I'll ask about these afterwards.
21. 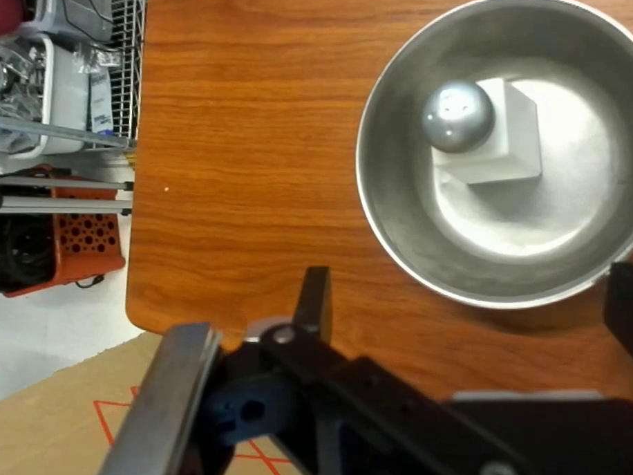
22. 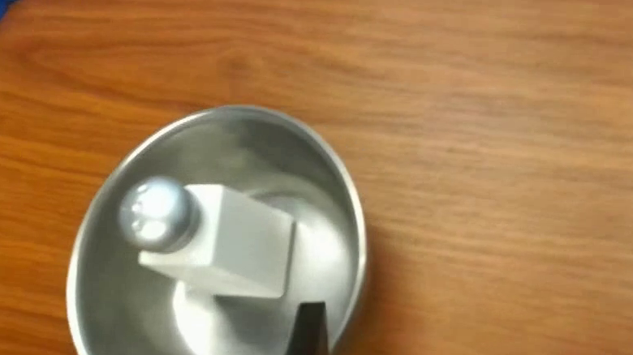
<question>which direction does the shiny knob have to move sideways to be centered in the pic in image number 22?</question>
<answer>Right</answer>
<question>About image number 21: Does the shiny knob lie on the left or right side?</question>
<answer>Right</answer>
